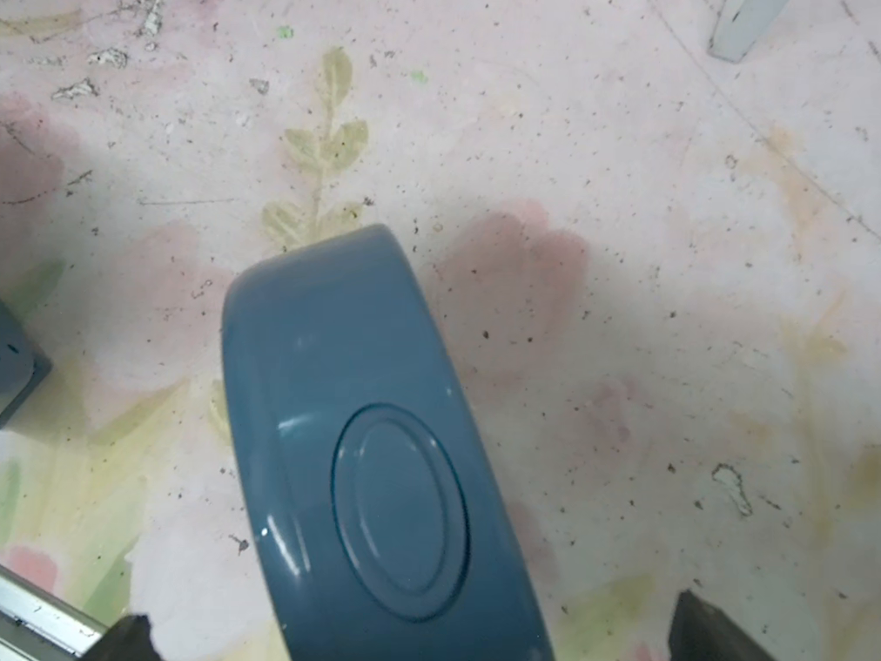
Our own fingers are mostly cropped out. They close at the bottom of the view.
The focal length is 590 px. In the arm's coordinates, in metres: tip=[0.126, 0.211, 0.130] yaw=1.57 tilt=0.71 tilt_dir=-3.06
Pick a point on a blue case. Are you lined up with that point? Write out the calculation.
Blue case: pixel (386, 543)
Where the gripper would land if it went straight down: (414, 643)
Gap right in the picture ~ -0.003 m
Gap up in the picture ~ 0.015 m
Picture right, in the arm's axes = (cos(yaw), sin(yaw)) = (cos(1.57), sin(1.57)) = (0.001, 1.000)
Picture up, in the arm's axes = (-sin(yaw), cos(yaw)) = (-1.000, 0.001)
Move = gap right * picture right + gap up * picture up = -0.003 * (0.001, 1.000) + 0.015 * (-1.000, 0.001) = (-0.015, -0.003) m
Target = tip + move = (0.126, 0.211) + (-0.015, -0.003) = (0.111, 0.208) m
Distance to move = sqrt((-0.015)**2 + (-0.003)**2) = 0.015 m
Lined up (within 0.02 m)? 0.015 < 0.02, so yes
